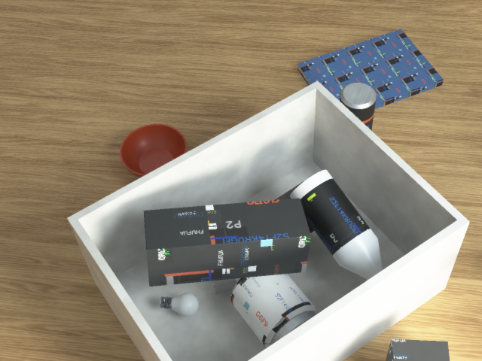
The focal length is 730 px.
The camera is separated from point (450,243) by 0.901 m.
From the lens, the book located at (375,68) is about 1.270 m away.
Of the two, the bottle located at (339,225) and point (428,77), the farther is point (428,77).
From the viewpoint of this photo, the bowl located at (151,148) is 1.198 m away.
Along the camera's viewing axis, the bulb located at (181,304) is 0.992 m out.
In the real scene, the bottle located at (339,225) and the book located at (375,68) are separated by 0.417 m, point to point.
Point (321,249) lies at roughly 1.068 m from the camera.
